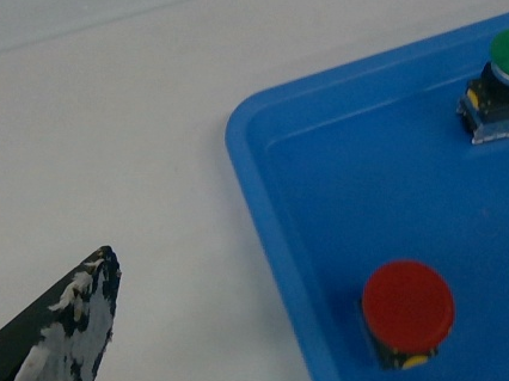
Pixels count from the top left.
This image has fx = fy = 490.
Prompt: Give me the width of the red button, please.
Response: 3.8 centimetres

